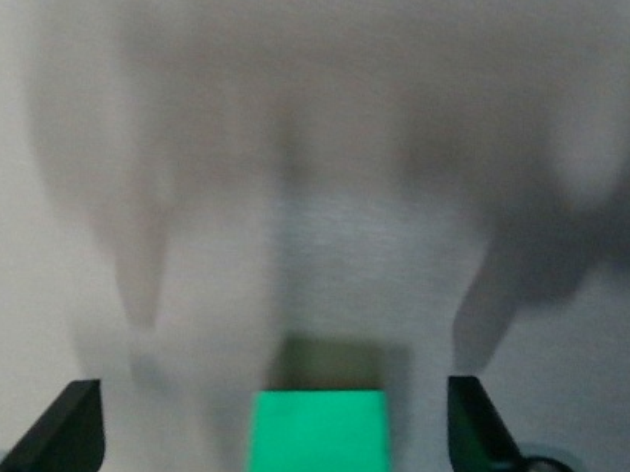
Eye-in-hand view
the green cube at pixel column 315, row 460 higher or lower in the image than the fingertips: lower
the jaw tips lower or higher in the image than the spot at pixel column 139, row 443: higher
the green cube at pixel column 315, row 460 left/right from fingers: 1.1 cm to the right
